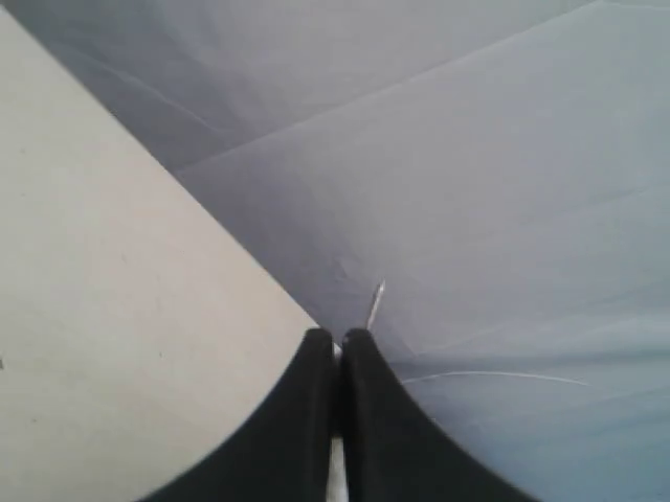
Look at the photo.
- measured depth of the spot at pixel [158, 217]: 369 millimetres
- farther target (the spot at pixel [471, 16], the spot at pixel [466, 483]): The spot at pixel [471, 16]
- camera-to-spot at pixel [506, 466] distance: 1176 millimetres
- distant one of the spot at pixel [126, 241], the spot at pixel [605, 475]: The spot at pixel [605, 475]
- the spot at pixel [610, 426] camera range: 1038 millimetres
